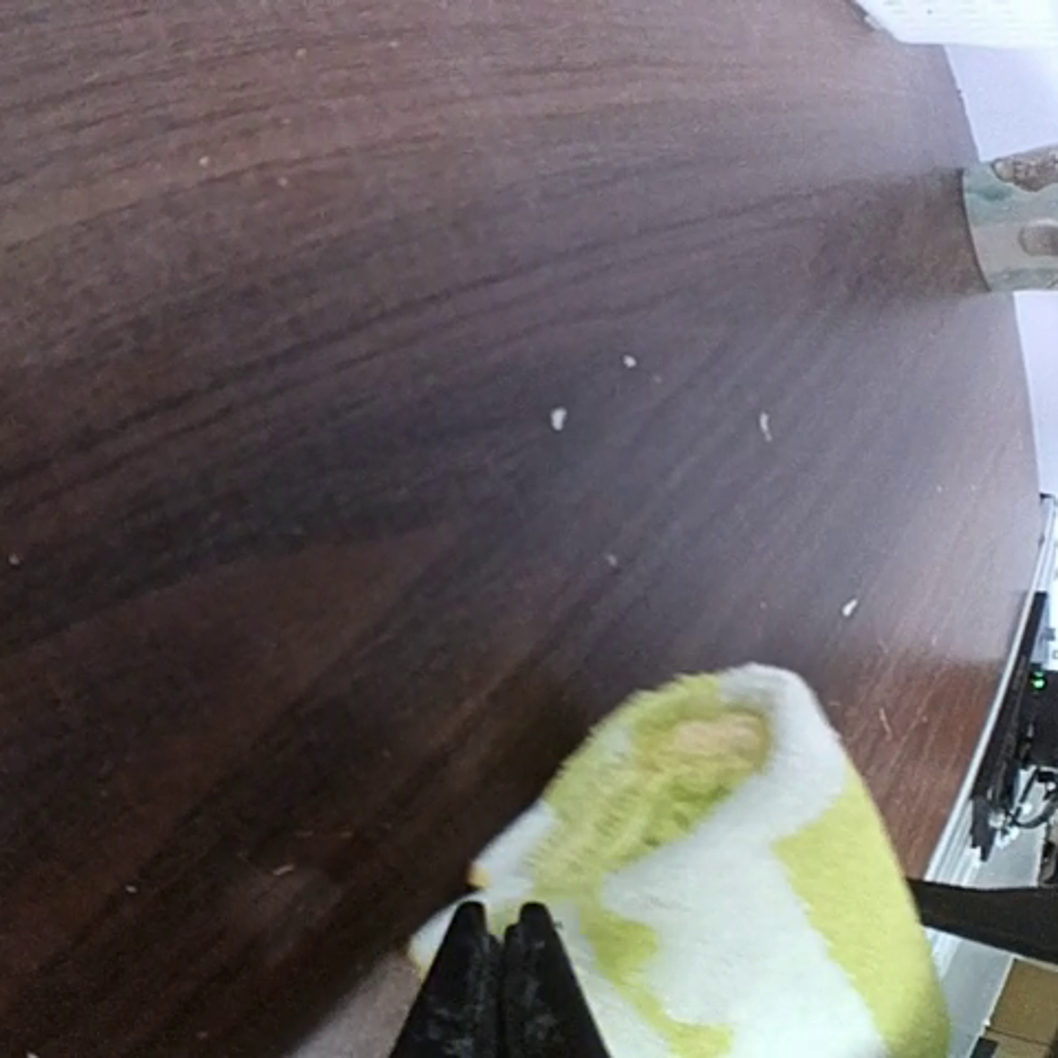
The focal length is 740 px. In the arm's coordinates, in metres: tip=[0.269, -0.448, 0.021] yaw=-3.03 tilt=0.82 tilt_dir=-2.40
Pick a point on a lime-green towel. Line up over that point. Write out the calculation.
Lime-green towel: at (706, 854)
Spot straight below the gripper: (441, 903)
Offset right in the picture ≈ 0.020 m
Offset up in the picture ≈ 0.012 m
Picture right, in the arm's axes = (cos(yaw), sin(yaw)) = (cos(-3.03), sin(-3.03)) = (-0.994, -0.111)
Picture up, in the arm's axes = (-sin(yaw), cos(yaw)) = (0.111, -0.994)
Move = offset right × picture right + offset up × picture up = 0.020 × (-0.994, -0.111) + 0.012 × (0.111, -0.994) = (-0.019, -0.014) m
Target = tip + move = (0.269, -0.448) + (-0.019, -0.014) = (0.250, -0.462) m
Length of the move = √((-0.019)² + (-0.014)²) = 0.024 m
Lined up before the move (within 0.02 m)? 0.024 ≥ 0.02, so no
